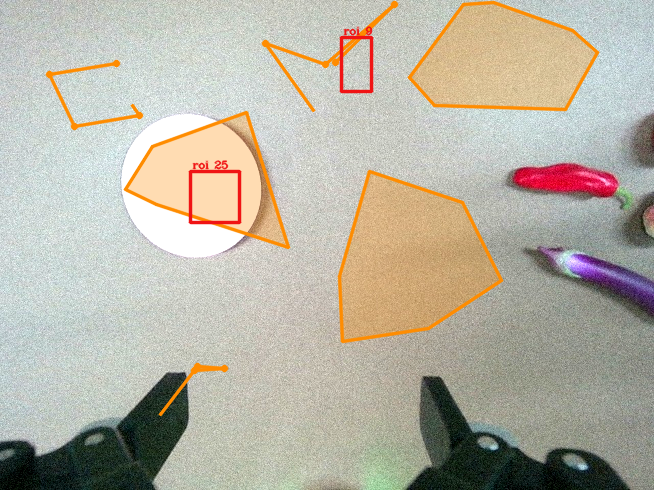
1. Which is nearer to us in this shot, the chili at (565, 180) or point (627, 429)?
the chili at (565, 180)
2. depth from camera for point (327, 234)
23.2 in
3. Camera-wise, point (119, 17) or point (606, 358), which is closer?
point (119, 17)
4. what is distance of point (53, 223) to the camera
23.4 in
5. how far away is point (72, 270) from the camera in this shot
24.0 in
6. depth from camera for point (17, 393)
25.9 in
